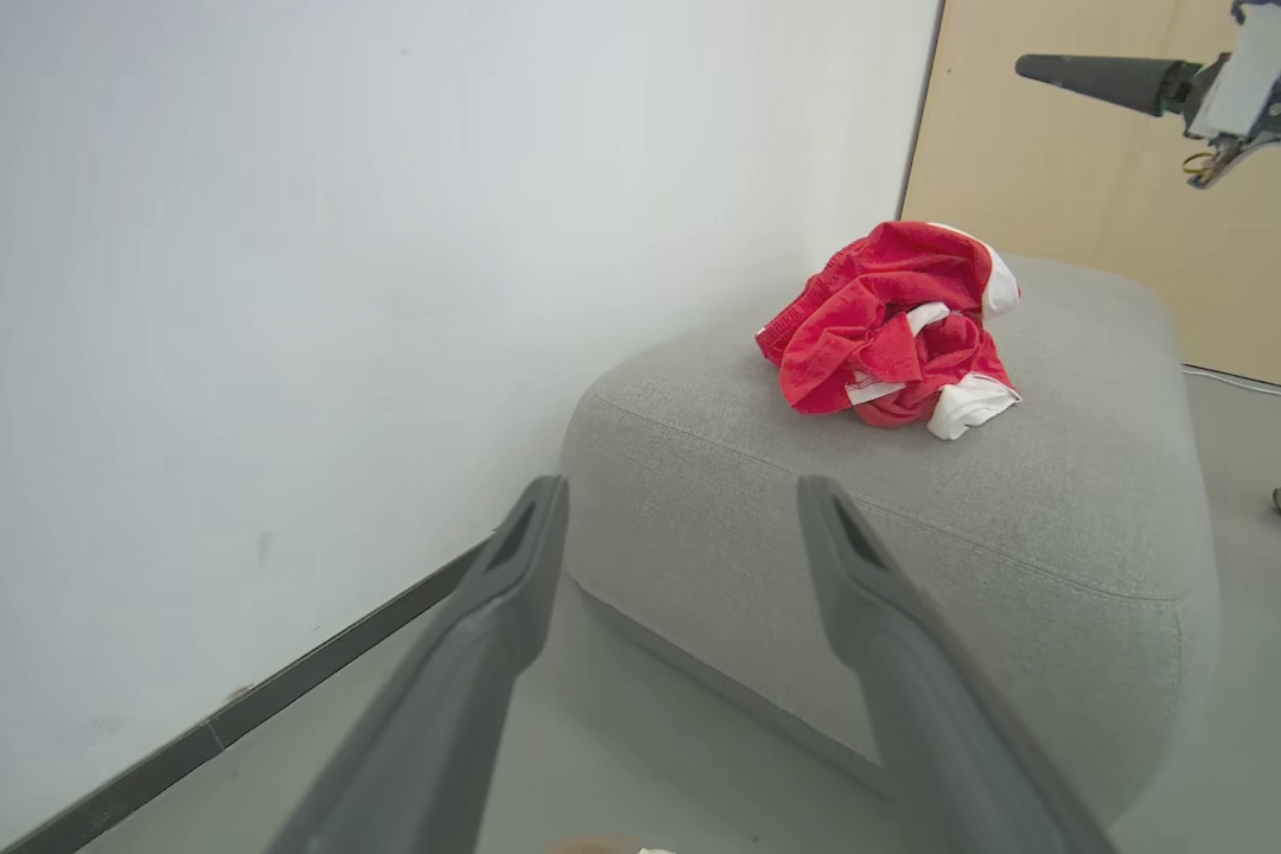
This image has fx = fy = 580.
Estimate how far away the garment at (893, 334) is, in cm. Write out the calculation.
Actual size ≈ 15.1 cm
Edge pixels: (877, 424), (915, 221)
Size in the image = √((915 - 877)² + (424 - 221)²) = 207 px
Depth = focal length × actual size / size in the image = 580 × 15.1 / 207 = 42.3 cm
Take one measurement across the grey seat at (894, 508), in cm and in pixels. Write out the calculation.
Actual size ≈ 51.2 cm
Edge pixels: (562, 451), (1213, 564)
Size in the image = √((1213 - 562)² + (564 - 451)²) = 661 px
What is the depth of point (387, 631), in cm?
66.7
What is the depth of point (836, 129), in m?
1.28
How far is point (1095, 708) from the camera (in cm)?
34.3
